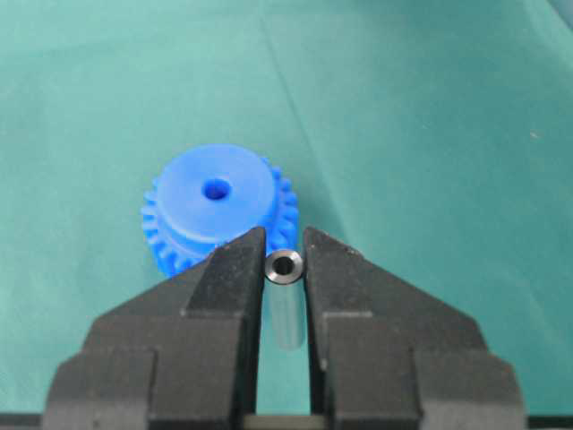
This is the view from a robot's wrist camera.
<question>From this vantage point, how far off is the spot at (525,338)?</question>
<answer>28.5 cm.</answer>
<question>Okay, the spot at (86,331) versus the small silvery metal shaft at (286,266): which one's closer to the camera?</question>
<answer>The small silvery metal shaft at (286,266).</answer>
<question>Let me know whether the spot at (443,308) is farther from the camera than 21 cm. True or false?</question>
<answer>False.</answer>
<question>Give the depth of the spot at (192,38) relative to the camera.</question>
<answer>41.0 cm.</answer>
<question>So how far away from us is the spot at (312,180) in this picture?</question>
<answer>34.1 cm.</answer>
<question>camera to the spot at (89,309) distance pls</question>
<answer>29.5 cm.</answer>
